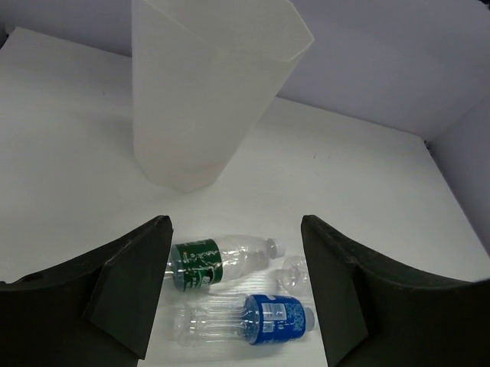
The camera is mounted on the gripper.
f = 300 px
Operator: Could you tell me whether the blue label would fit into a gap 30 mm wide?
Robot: no
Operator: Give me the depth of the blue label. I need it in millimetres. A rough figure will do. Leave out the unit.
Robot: 380
